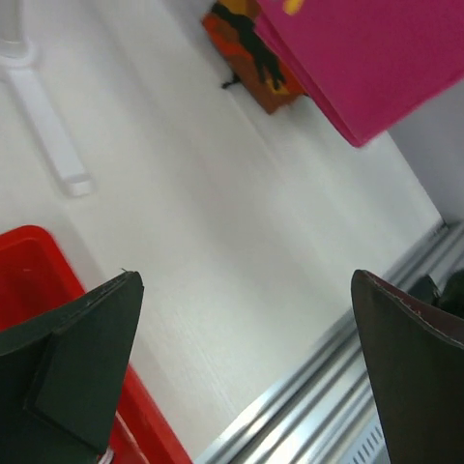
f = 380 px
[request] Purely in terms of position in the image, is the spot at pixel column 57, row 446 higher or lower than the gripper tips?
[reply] lower
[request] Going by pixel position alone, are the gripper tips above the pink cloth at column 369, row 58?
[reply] no
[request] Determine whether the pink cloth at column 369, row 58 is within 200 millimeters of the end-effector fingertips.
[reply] no
